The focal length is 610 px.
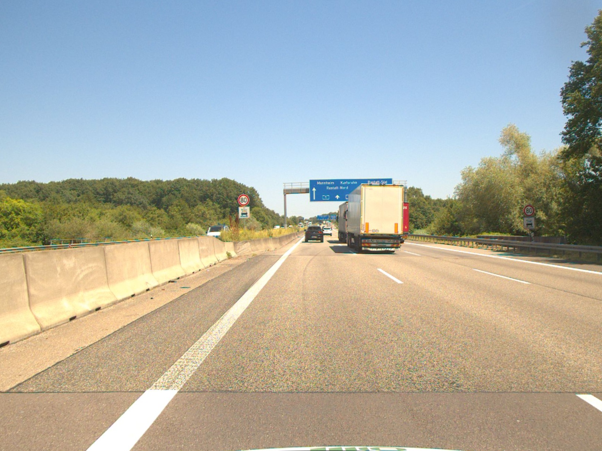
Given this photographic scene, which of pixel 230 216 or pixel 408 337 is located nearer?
pixel 408 337

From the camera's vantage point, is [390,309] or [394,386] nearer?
[394,386]

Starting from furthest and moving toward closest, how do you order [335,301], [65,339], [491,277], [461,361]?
1. [491,277]
2. [335,301]
3. [65,339]
4. [461,361]

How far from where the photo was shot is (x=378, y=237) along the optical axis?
38.7 m

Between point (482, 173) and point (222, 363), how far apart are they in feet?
197

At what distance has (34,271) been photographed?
9.52m

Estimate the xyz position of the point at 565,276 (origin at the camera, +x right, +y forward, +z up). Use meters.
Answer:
(8.62, 19.50, -1.57)

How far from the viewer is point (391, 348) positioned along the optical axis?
8.00 metres

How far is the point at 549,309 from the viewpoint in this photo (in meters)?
11.5

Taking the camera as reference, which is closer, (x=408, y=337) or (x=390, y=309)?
(x=408, y=337)

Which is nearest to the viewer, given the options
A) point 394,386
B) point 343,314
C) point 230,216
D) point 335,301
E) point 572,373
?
point 394,386

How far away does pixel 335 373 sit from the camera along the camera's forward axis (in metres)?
6.50

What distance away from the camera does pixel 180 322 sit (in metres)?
10.1

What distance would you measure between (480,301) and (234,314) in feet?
17.8

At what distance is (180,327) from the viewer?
9.45 m

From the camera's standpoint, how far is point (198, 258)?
74.9ft

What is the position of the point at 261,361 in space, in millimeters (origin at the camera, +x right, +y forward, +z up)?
(-451, 7034, -1496)

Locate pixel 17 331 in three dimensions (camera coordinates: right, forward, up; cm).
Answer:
(-390, 855, -139)

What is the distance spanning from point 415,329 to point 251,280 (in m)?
9.36

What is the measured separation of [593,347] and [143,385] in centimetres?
569

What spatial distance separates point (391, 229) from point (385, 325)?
25.7 m

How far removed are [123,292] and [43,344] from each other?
5037 mm

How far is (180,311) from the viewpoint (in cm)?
1137
